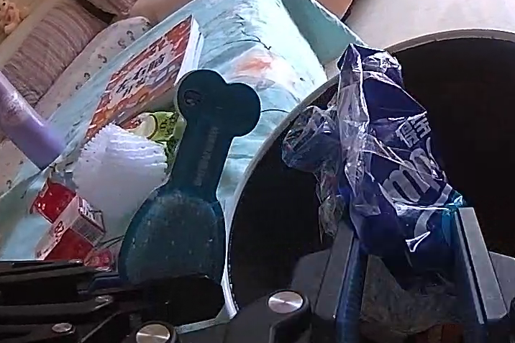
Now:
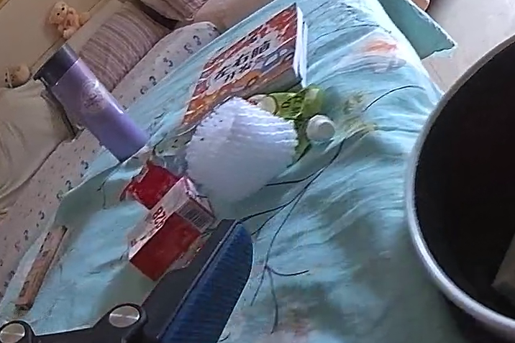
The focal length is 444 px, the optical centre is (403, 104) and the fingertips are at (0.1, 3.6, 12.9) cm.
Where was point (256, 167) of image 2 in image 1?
[132, 188]
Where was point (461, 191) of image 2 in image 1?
[295, 221]
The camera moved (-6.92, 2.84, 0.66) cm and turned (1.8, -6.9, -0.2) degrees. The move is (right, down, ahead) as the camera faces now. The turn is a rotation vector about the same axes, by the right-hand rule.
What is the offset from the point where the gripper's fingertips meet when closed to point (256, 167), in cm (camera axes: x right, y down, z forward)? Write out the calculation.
Match in image 1: (132, 188)
Lens distortion: too large to triangulate
Depth ≈ 30.8 cm
Right of the camera ≈ -10.7 cm
Down from the camera ≈ 4.6 cm
From the fingertips = (right, down, depth) − fingertips = (-10.7, 4.6, 30.8) − (0.1, 3.6, 12.9) = (-10.8, 1.0, 17.9) cm
Between the fingers? no
